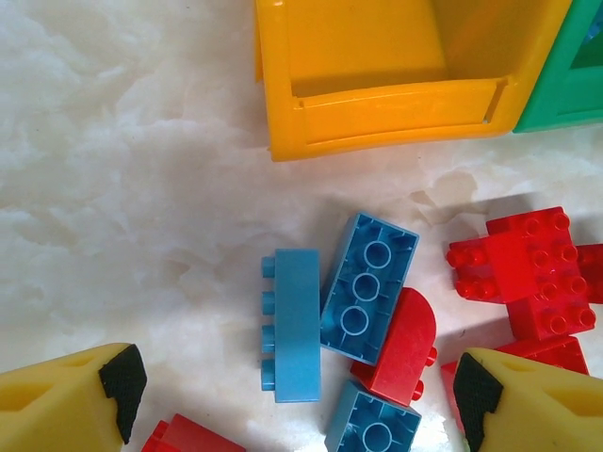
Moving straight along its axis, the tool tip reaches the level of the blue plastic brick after 52mm.
